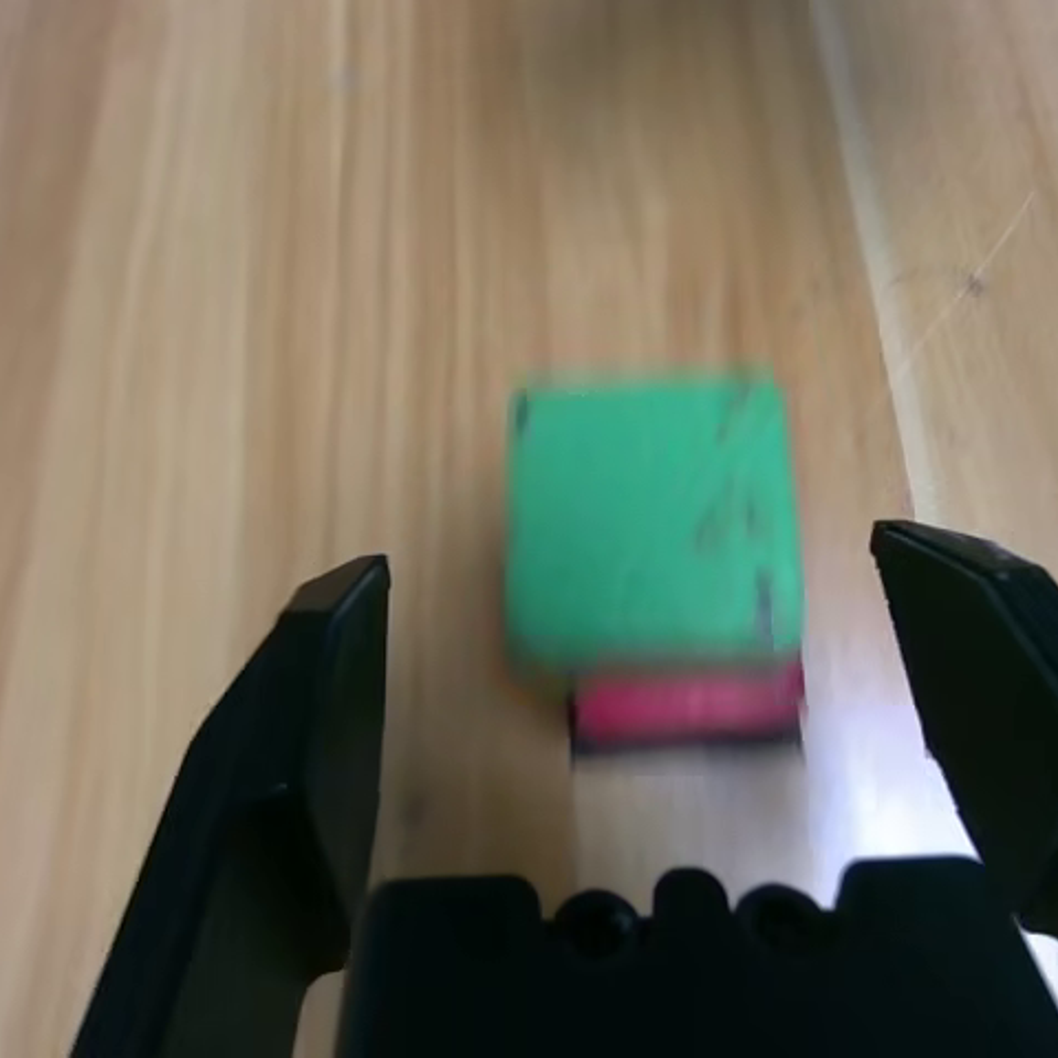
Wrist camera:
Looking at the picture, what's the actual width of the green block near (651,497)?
4.1 cm.
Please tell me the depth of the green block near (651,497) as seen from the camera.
12.7 cm.
